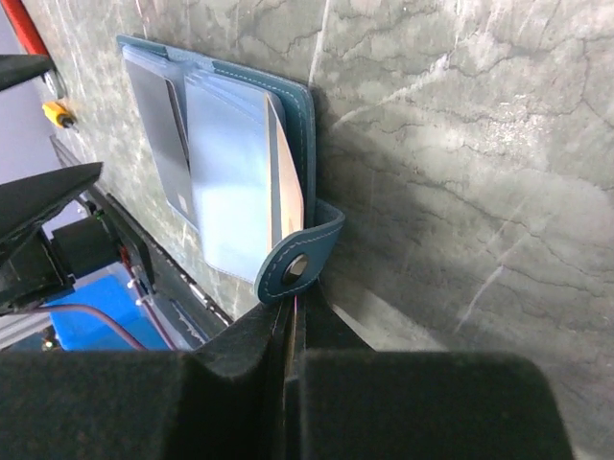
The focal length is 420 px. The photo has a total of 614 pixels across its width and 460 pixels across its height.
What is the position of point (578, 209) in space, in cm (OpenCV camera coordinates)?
(5.3, -0.4, 8.0)

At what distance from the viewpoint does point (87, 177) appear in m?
0.226

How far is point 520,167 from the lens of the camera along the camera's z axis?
0.282 feet

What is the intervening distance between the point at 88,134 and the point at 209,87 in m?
0.341

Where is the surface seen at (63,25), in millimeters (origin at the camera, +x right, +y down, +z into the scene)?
(-195, -164, 333)

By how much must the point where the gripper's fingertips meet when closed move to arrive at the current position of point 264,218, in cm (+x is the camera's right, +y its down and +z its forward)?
(-1.4, -2.2, 1.5)

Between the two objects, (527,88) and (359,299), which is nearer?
(527,88)

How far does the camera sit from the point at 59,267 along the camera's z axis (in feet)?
1.469

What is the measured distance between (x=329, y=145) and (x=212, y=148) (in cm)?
6.1

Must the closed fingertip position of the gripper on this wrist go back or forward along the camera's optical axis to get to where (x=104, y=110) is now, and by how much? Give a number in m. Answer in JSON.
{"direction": "forward", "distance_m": 0.194}

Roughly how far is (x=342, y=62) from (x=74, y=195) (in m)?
0.174

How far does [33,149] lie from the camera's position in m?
0.675

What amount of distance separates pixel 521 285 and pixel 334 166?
0.066m

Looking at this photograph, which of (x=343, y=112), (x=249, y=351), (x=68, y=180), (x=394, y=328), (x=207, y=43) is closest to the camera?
(x=249, y=351)

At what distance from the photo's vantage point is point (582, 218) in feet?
0.263

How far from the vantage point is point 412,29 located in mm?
93

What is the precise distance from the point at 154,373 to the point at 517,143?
0.265 feet

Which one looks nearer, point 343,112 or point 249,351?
point 249,351

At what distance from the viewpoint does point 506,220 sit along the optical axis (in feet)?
0.307

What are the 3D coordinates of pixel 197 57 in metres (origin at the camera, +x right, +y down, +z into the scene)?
(-0.045, -0.070, 0.169)

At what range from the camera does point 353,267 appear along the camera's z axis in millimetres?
150

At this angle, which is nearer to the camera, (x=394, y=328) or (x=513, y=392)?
(x=513, y=392)

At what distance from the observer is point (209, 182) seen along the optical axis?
18.5 cm

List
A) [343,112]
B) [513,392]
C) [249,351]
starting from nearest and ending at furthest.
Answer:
1. [513,392]
2. [249,351]
3. [343,112]

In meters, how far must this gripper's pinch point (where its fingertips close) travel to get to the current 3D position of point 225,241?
0.060

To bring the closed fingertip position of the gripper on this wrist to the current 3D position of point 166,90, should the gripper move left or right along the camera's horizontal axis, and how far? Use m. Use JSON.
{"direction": "left", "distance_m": 0.060}

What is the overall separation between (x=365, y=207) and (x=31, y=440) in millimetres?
111
